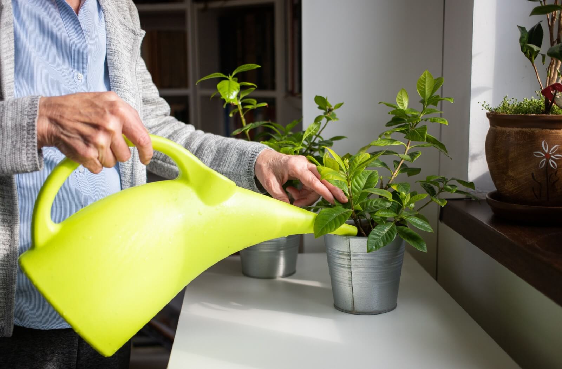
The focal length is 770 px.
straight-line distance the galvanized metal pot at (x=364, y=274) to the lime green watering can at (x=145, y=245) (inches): 13.3
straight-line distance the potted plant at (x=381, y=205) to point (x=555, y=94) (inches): 10.5
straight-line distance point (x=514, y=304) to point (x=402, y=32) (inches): 21.0
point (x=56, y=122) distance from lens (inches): 33.2
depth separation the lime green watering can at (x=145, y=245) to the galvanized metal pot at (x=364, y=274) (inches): 8.1
